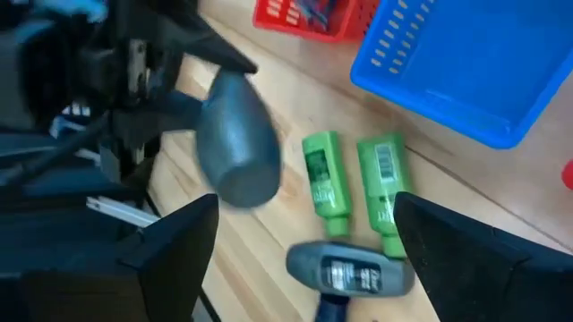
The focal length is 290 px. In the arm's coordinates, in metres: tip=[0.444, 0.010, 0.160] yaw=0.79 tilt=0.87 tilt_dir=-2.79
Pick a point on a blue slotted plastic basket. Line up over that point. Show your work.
Blue slotted plastic basket: at (466, 59)
Where the gripper would land: (453, 180)
Offset right in the image ~ 0.007 m
Offset up in the image ~ 0.089 m
Image right, in the arm's axes = (cos(yaw), sin(yaw)) = (cos(0.79), sin(0.79)) = (0.704, 0.710)
Image up, in the arm's axes = (-sin(yaw), cos(yaw)) = (-0.710, 0.704)
Move = offset right * image right + offset up * image up = 0.007 * (0.704, 0.710) + 0.089 * (-0.710, 0.704) = (-0.058, 0.068) m
New position = tip + move = (0.444, 0.010) + (-0.058, 0.068) = (0.386, 0.078) m
Length of the move = sqrt((-0.058)**2 + 0.068**2) = 0.089 m
Lined up before the move (within 0.02 m)? 0.089 >= 0.02, so no
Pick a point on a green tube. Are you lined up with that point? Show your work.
Green tube: at (380, 150)
Where the gripper would land: (453, 180)
Offset right in the image ~ -0.046 m
Offset up in the image ~ 0.022 m
Image right, in the arm's axes = (cos(yaw), sin(yaw)) = (cos(0.79), sin(0.79)) = (0.704, 0.710)
Image up, in the arm's axes = (-sin(yaw), cos(yaw)) = (-0.710, 0.704)
Move = offset right * image right + offset up * image up = -0.046 * (0.704, 0.710) + 0.022 * (-0.710, 0.704) = (-0.048, -0.017) m
New position = tip + move = (0.444, 0.010) + (-0.048, -0.017) = (0.396, -0.007) m
Length of the move = sqrt((-0.048)**2 + (-0.017)**2) = 0.051 m
Lined up (within 0.02 m)? 0.051 >= 0.02, so no
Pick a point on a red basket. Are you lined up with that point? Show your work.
Red basket: at (277, 16)
Where the gripper would land: (453, 180)
Offset right in the image ~ -0.155 m
Offset up in the image ~ 0.159 m
Image right, in the arm's axes = (cos(yaw), sin(yaw)) = (cos(0.79), sin(0.79)) = (0.704, 0.710)
Image up, in the arm's axes = (-sin(yaw), cos(yaw)) = (-0.710, 0.704)
Move = offset right * image right + offset up * image up = -0.155 * (0.704, 0.710) + 0.159 * (-0.710, 0.704) = (-0.222, 0.002) m
New position = tip + move = (0.444, 0.010) + (-0.222, 0.002) = (0.222, 0.012) m
Length of the move = sqrt((-0.222)**2 + 0.002**2) = 0.222 m
Lined up (within 0.02 m)? 0.222 >= 0.02, so no
